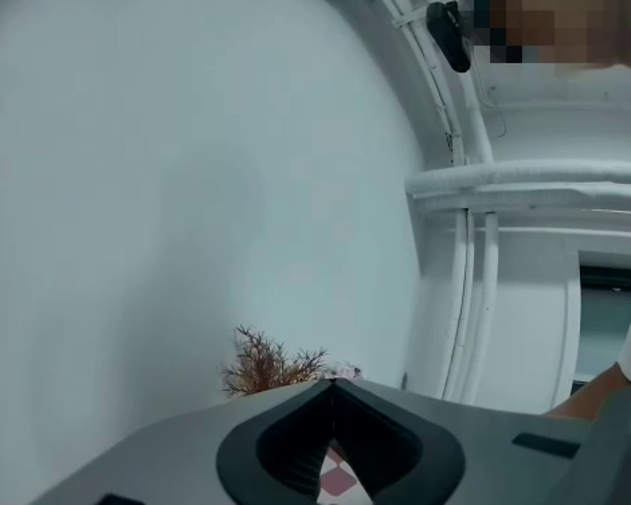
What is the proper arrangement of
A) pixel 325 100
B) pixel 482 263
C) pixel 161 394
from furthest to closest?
1. pixel 482 263
2. pixel 325 100
3. pixel 161 394

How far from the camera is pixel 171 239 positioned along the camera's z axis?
1.241 feet

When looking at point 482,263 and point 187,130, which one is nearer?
point 187,130

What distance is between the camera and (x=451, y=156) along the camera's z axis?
4.773 feet

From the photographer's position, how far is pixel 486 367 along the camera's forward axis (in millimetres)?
883

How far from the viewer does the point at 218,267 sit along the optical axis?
446 mm

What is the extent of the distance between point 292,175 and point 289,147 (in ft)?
0.298

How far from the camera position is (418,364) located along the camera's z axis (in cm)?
120.6

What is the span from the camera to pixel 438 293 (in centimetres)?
130.7

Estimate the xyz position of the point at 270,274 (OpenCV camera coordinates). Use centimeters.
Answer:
(-12.2, 5.8, 54.3)

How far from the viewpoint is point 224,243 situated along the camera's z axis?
0.462 metres

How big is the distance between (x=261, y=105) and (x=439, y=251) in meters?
1.471

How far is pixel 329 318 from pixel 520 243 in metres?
1.417

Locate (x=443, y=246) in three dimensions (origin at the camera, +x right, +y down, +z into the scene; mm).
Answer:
(982, -71, 1398)

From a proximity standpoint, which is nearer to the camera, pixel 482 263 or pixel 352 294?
pixel 352 294

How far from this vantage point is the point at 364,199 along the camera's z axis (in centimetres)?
88.5

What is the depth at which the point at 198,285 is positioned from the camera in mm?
411

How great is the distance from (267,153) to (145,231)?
365mm

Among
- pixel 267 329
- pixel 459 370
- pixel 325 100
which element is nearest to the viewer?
pixel 267 329

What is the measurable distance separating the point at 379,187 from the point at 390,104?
2.273ft

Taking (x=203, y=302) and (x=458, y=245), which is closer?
(x=203, y=302)

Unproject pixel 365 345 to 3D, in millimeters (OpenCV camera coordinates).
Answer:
(235, 436, 864)

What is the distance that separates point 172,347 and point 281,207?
44.2cm
